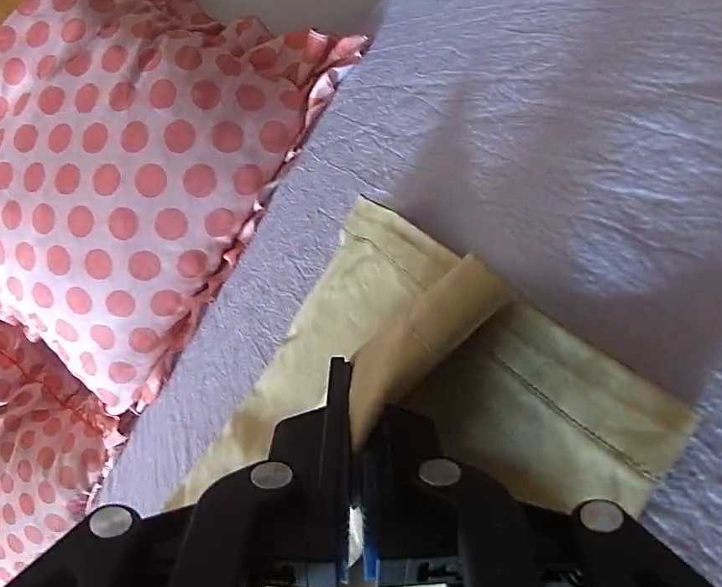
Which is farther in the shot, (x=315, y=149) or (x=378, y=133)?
(x=315, y=149)

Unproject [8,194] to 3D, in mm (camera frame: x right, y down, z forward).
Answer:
(-338, -86, 407)

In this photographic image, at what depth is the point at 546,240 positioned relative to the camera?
0.505ft

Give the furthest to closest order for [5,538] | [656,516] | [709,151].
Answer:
[5,538], [709,151], [656,516]

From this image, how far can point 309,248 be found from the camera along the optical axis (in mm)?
313

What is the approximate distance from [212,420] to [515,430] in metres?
0.235

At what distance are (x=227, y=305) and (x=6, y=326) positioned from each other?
38.8cm

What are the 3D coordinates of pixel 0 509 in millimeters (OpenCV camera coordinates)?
(-460, 294, 508)

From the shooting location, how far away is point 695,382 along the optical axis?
94 millimetres

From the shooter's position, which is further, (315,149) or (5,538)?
(5,538)

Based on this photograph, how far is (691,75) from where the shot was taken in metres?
0.124

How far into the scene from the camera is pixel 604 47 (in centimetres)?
16.5

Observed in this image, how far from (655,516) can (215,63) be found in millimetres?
458

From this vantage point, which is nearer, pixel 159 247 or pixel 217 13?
pixel 159 247

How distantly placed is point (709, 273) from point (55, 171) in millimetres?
479

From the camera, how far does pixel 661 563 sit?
59 mm

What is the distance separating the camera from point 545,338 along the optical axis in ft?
0.440

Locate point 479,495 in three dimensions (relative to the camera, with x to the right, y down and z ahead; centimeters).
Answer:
(1.9, 3.3, 7.8)

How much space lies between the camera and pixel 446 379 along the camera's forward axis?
0.160 metres

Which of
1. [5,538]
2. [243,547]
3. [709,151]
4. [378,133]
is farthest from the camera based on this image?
[5,538]

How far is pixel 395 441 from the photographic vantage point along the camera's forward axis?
9.7 cm

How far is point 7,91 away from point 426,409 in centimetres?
50.6

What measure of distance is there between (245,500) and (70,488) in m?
0.574
